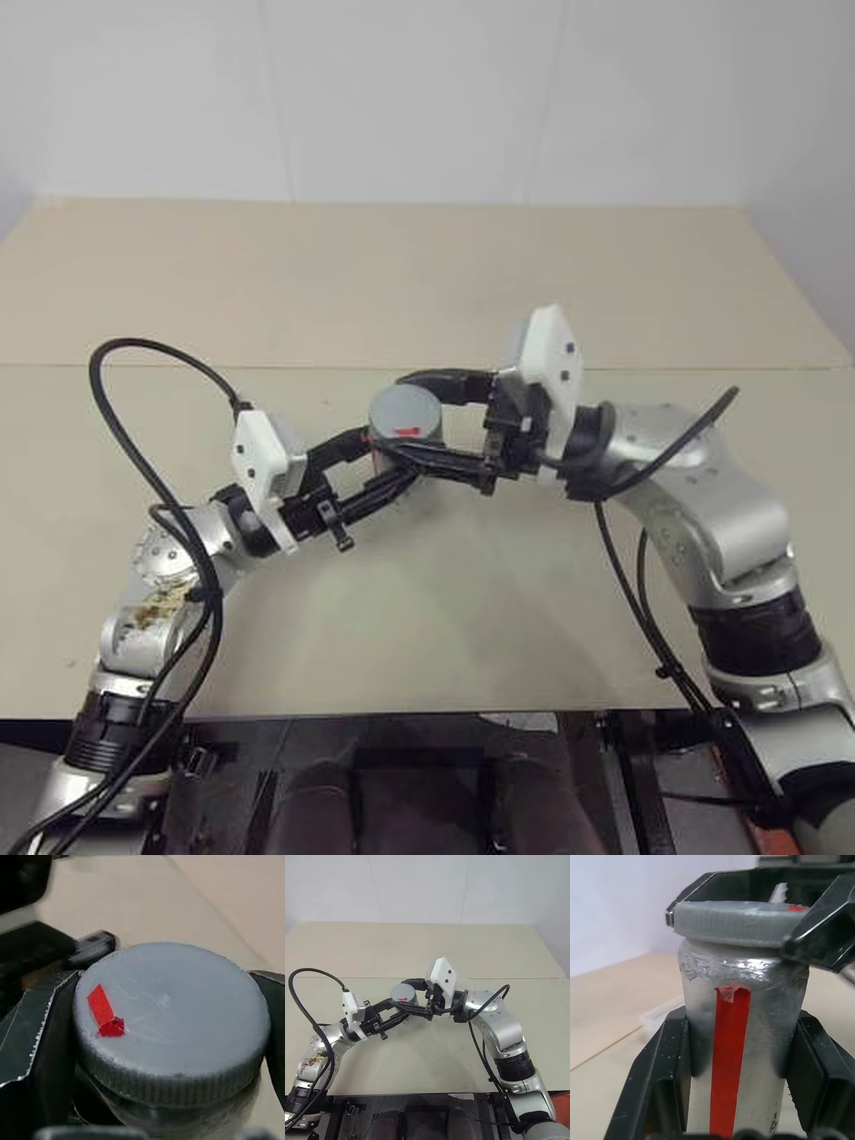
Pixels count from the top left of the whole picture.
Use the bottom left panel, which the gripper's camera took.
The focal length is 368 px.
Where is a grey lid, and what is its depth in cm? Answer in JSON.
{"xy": [168, 1013], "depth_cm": 8.3}
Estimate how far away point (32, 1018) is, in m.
0.070
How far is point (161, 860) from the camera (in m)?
0.678
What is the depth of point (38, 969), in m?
0.153
